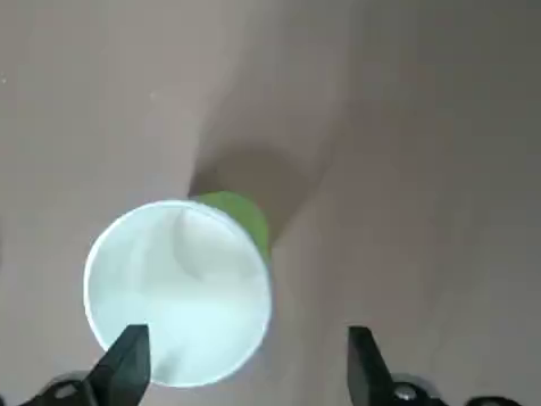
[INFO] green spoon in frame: No.
[INFO] green cup (x, y): (180, 293)
